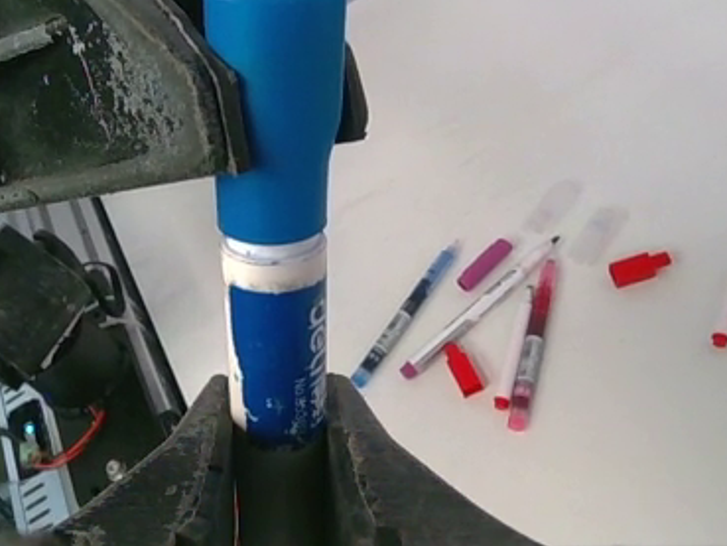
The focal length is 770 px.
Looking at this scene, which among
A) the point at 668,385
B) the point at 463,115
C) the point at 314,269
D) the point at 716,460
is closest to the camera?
the point at 314,269

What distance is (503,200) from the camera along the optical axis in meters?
0.543

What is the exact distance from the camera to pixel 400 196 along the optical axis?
0.572 meters

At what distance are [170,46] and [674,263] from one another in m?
0.444

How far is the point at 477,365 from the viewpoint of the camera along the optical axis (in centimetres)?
47.6

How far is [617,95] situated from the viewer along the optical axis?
0.569m

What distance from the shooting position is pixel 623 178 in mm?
526

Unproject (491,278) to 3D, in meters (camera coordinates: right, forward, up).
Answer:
(0.082, 0.509, -0.004)

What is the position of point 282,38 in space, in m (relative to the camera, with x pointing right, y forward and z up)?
(-0.009, 0.086, 0.026)

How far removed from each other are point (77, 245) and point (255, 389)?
1.908 feet

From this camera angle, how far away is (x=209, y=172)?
0.293ft

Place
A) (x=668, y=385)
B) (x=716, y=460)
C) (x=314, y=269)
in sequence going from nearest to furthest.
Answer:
(x=314, y=269) < (x=716, y=460) < (x=668, y=385)

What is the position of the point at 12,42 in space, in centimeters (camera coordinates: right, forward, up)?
(-5.2, 11.0, 3.4)

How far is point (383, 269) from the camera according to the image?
538 millimetres

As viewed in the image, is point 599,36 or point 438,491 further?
point 599,36

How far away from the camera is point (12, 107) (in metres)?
0.117

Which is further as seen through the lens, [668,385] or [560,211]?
[560,211]

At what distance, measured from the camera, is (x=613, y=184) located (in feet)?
1.723

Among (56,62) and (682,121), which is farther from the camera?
(682,121)

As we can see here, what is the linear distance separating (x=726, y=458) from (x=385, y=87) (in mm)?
382

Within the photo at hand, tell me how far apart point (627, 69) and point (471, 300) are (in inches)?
8.62

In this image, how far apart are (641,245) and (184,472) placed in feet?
1.462

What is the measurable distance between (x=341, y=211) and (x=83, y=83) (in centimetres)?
47.9
